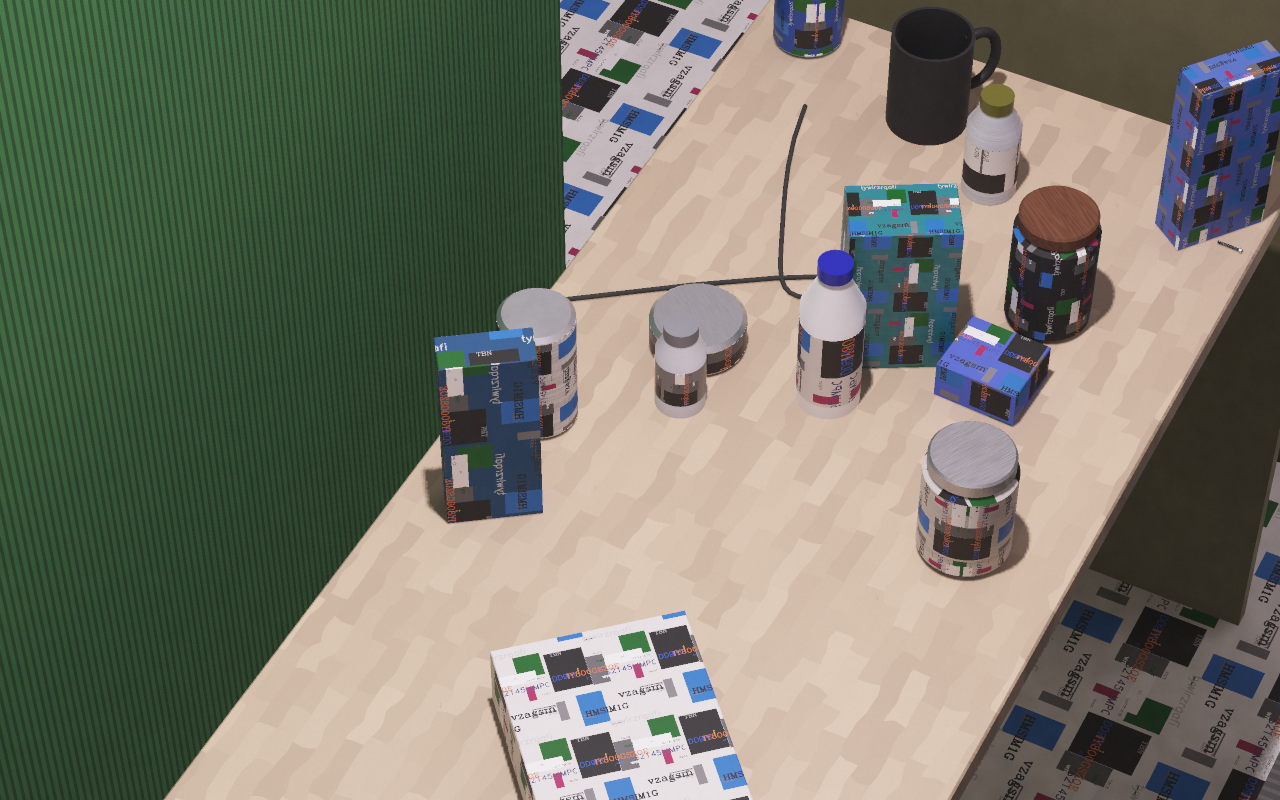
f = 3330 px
**What depth would a depth sensor at the camera report for the bottle near <680, 367>?
A. 525 cm
B. 278 cm
C. 1867 cm
D. 990 cm**
B.

**Would you say the point at <961, 404> sits under 110 cm away from the camera?
A. Yes
B. No**
B.

**What depth would a depth sensor at the camera report for the box near <992, 370>?
A. 143 cm
B. 282 cm**
B.

**Camera distance of the point at <1149, 446>?
A. 137 cm
B. 96 cm
C. 197 cm
D. 281 cm**
D.

**what is distance of the point at <239, 622> to the camera
A. 319 cm
B. 196 cm
C. 519 cm
D. 844 cm**
A.

**Which has the lower depth value, the point at <951, 57> or the point at <727, 764>?
A. the point at <951, 57>
B. the point at <727, 764>**
B.

**Please report the distance between the lens and the can near <712, 318>.
A. 408 cm
B. 286 cm**
B.

**At what distance from the camera does the point at <688, 391> appear?
A. 609 cm
B. 281 cm**
B.

